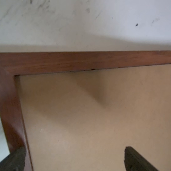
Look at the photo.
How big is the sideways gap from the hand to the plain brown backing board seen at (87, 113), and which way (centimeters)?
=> right by 1.6 cm
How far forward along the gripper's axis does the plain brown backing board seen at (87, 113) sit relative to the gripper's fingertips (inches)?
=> ~1.6 in
